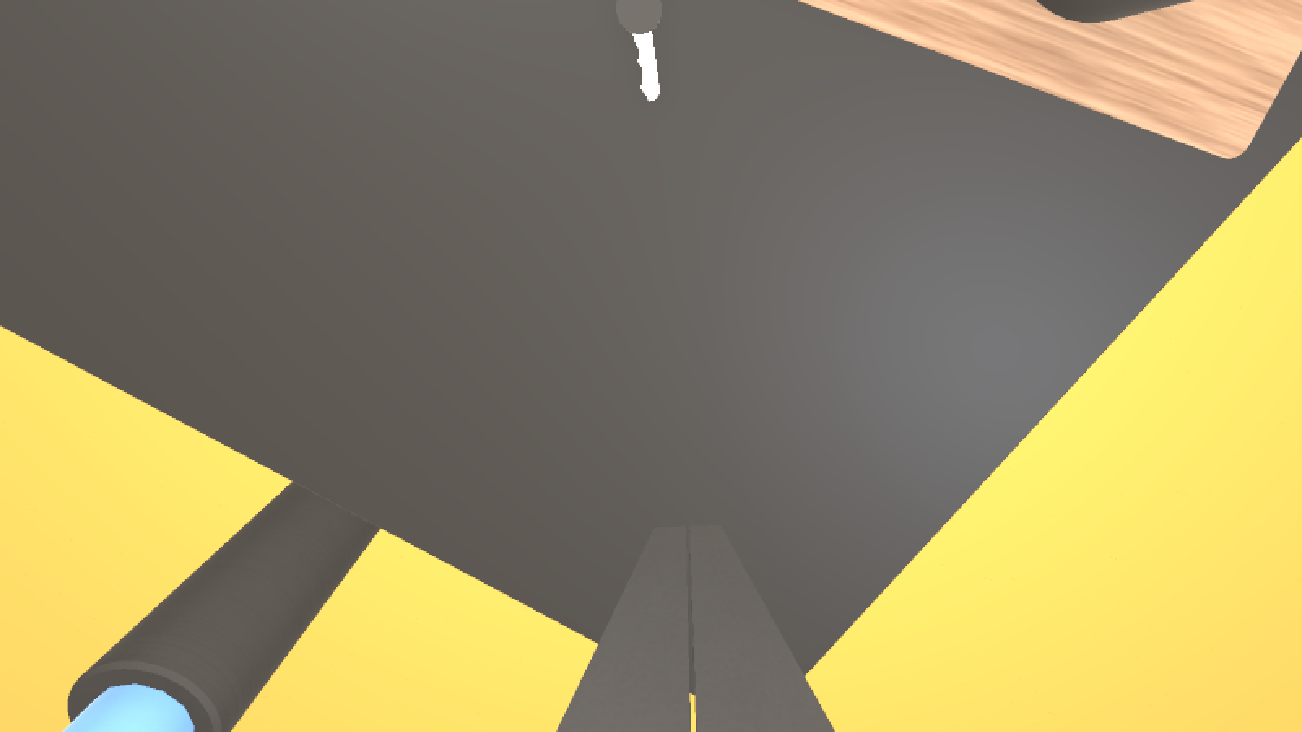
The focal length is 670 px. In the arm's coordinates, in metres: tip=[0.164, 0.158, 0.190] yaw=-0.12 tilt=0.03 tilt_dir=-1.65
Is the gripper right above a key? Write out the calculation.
Key: at (642, 26)
Where the gripper would land: (680, 284)
Error right in the picture: about -0.014 m
Error up in the picture: about 0.121 m
Picture right, in the arm's axes = (cos(yaw), sin(yaw)) = (cos(-0.12), sin(-0.12)) = (0.993, -0.120)
Picture up, in the arm's axes = (-sin(yaw), cos(yaw)) = (0.120, 0.993)
Move = error right * picture right + error up * picture up = -0.014 * (0.993, -0.120) + 0.121 * (0.120, 0.993) = (0.001, 0.122) m
Target = tip + move = (0.164, 0.158) + (0.001, 0.122) = (0.165, 0.280) m
Distance to move = sqrt(0.001^2 + 0.122^2) = 0.122 m
Lined up (within 0.02 m)? 0.122 >= 0.02, so no
